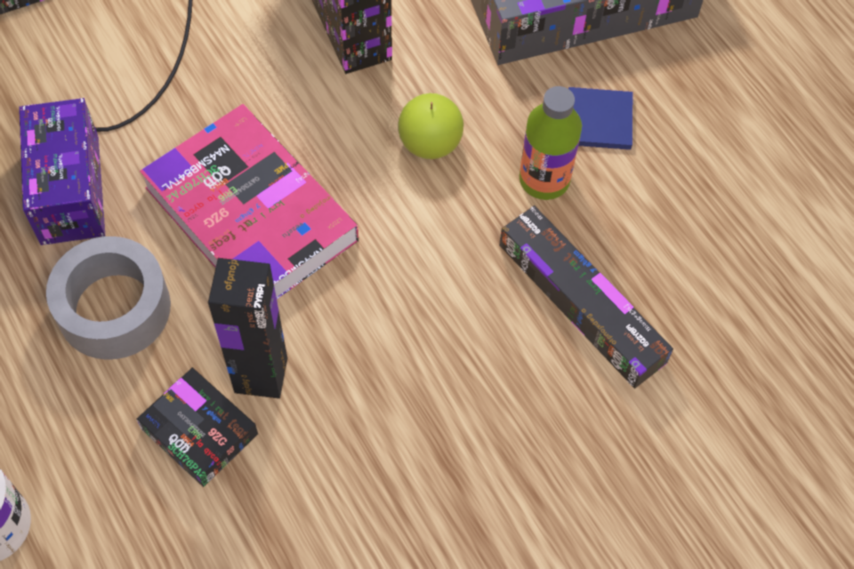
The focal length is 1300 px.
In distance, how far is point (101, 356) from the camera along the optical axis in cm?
128.0

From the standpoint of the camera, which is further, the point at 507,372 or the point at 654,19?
the point at 654,19

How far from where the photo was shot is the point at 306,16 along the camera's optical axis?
1.486m

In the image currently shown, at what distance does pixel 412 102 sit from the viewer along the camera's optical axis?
1.364 meters

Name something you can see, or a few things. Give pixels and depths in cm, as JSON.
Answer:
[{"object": "bottle", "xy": [551, 145], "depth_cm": 128.9}, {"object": "book", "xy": [250, 200], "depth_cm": 133.3}]

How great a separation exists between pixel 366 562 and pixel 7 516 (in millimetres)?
320

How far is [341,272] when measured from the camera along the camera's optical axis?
4.378ft

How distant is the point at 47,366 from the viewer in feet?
4.200

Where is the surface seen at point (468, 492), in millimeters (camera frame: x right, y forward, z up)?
(39, 1228, -197)

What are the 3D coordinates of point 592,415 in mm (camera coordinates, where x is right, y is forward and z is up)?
(160, 1266, -128)

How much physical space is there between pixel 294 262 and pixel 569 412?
1.015ft

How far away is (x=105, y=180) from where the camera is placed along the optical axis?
138.1 cm

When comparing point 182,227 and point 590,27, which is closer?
point 182,227

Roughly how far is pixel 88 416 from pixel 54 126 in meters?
0.300

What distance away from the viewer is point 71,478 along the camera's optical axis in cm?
122.7

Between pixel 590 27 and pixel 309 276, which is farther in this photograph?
pixel 590 27

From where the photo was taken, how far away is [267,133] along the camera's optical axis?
1371 mm

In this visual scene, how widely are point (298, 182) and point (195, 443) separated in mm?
296
